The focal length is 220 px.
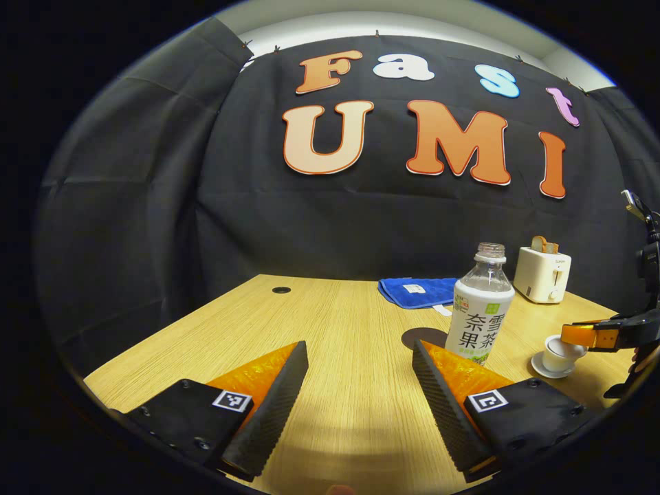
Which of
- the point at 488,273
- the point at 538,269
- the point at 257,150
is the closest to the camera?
the point at 488,273

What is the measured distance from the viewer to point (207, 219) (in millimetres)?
746

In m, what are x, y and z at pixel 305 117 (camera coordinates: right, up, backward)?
(-0.104, 0.519, -0.648)

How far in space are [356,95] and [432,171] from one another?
41.8 cm

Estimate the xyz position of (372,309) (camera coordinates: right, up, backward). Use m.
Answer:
(0.100, -0.170, -0.501)

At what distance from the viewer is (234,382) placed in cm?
8.5

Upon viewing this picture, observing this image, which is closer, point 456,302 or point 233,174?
point 456,302

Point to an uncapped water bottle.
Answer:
(481, 309)

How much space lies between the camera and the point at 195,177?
710 mm

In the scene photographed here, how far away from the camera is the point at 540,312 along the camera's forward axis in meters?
0.316

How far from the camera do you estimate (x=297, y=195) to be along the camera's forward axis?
2.300 ft

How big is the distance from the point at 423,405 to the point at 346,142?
75.9 cm

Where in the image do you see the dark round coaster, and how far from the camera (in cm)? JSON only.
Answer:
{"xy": [424, 335], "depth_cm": 35.4}

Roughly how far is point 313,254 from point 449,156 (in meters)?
0.582

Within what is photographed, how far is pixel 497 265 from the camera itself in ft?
0.533

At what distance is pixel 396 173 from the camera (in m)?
0.630

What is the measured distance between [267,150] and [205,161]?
27.0 cm

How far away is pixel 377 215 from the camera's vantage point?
66.7 cm

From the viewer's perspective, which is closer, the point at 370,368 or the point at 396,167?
the point at 370,368

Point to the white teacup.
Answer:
(557,352)
